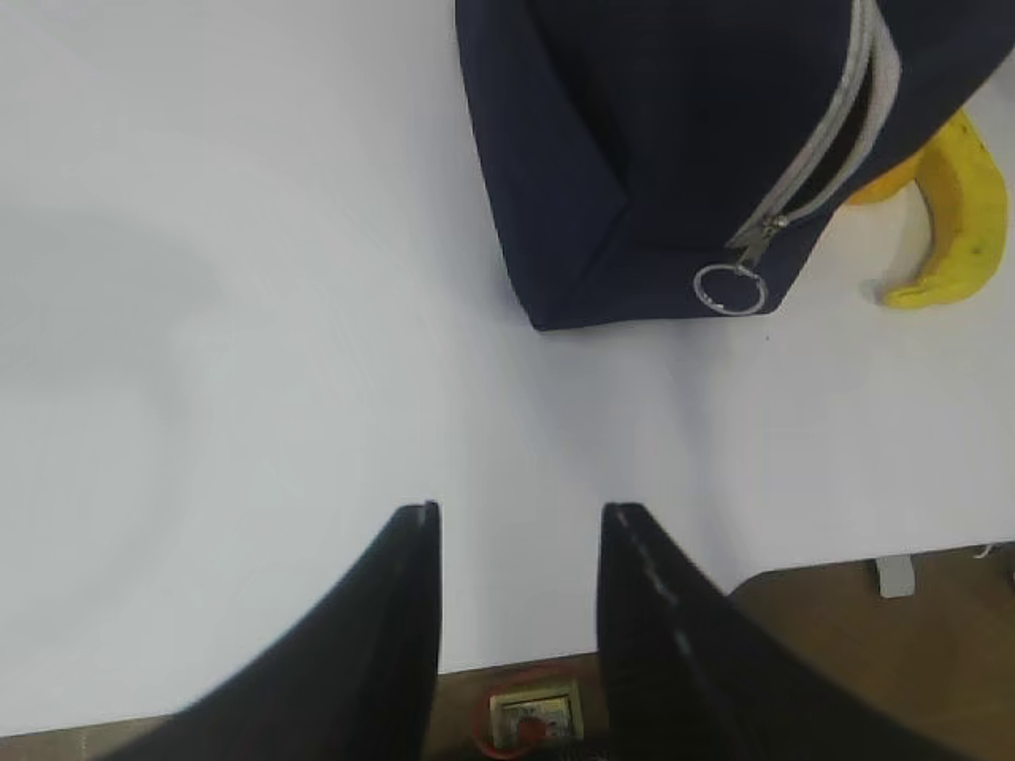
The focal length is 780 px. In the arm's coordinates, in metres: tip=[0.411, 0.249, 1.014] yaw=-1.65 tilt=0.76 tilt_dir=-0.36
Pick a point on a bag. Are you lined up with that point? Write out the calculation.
Bag: at (666, 143)
Where the gripper would land if it went straight down: (371, 615)
Offset right in the image ≈ 0.076 m
Offset up in the image ≈ 0.151 m
Image right, in the arm's axes = (cos(yaw), sin(yaw)) = (cos(-1.65), sin(-1.65)) = (-0.079, -0.997)
Image up, in the arm's axes = (-sin(yaw), cos(yaw)) = (0.997, -0.079)
Move = offset right · image right + offset up · image up = 0.076 · (-0.079, -0.997) + 0.151 · (0.997, -0.079) = (0.145, -0.088) m
New position = tip + move = (0.411, 0.249) + (0.145, -0.088) = (0.556, 0.161) m
Length of the move = √(0.145² + (-0.088)²) = 0.170 m
Lined up (within 0.02 m)? 0.170 ≥ 0.02, so no
